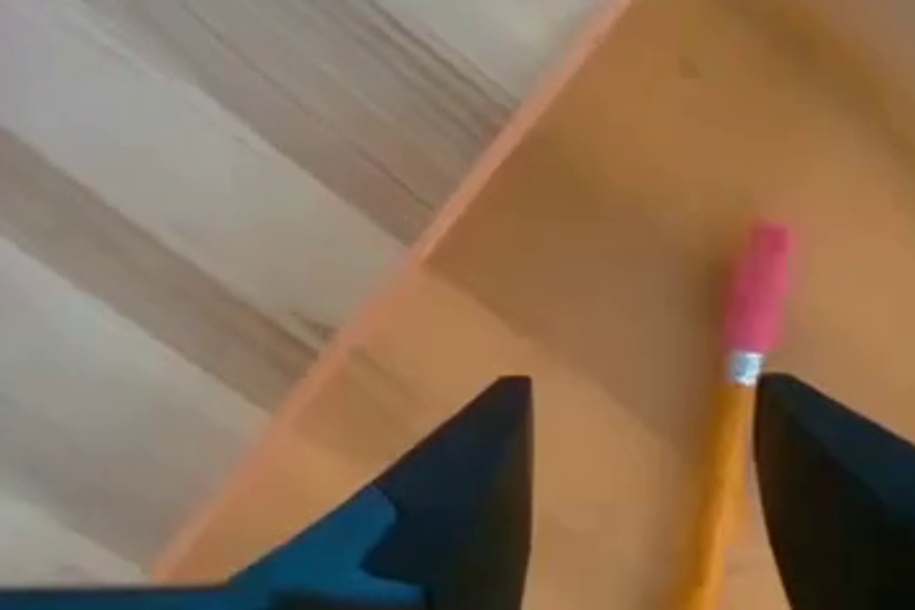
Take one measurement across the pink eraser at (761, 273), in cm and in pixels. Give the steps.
True size ≈ 2.7 cm
Edge pixels: (748, 350), (770, 225)
Apparent size = √((770 − 748)² + (350 − 225)²) = 127 px
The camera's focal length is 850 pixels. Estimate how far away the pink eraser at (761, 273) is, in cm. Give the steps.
Depth = focal length × true size ÷ apparent size = 850 × 2.7 ÷ 127 = 18.1 cm
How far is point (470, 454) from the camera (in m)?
0.080
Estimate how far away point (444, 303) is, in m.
0.166
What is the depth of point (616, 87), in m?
0.160
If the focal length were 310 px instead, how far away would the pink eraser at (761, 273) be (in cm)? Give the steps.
Depth = focal length × true size ÷ apparent size = 310 × 2.7 ÷ 127 = 6.6 cm
